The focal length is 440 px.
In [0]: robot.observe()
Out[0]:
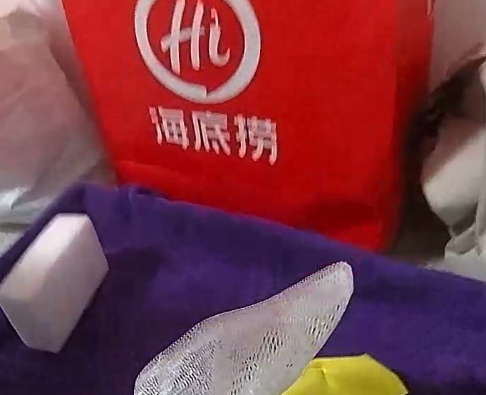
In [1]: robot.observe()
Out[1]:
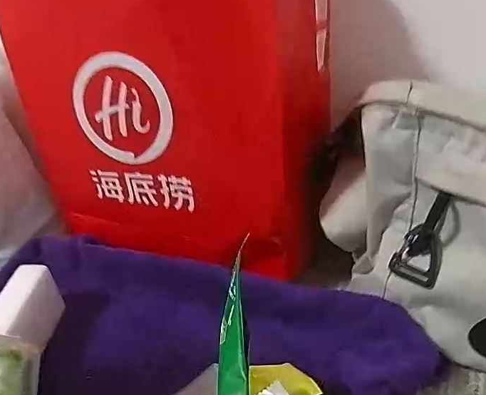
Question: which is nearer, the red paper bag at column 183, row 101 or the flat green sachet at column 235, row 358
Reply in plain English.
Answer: the flat green sachet

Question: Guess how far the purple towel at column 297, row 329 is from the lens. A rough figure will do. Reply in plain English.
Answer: Approximately 29 centimeters.

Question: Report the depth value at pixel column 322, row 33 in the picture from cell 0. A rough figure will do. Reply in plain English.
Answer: 21 centimeters from the camera.

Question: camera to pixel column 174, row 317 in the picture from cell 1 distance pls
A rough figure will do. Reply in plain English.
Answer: 32 centimeters or so.

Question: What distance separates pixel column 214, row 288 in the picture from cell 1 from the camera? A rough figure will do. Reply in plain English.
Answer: I'd say 32 centimeters.

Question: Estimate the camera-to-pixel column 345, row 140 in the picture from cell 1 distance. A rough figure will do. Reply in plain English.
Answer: The camera is 34 centimeters from pixel column 345, row 140 in the picture from cell 1.

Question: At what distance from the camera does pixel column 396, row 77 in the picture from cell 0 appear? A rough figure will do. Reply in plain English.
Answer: Somewhere near 21 centimeters.

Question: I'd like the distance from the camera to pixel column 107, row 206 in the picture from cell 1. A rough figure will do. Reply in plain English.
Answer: 35 centimeters.

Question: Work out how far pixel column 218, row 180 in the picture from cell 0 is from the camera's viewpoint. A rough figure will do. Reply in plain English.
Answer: 30 centimeters.

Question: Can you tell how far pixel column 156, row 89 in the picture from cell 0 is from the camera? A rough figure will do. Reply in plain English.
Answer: Close to 28 centimeters.

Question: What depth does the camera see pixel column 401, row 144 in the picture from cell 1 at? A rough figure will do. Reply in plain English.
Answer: About 26 centimeters.

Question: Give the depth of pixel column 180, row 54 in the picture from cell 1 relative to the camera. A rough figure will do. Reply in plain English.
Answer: Roughly 26 centimeters.

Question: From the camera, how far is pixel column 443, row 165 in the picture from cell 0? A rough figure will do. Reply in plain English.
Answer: 25 centimeters from the camera.

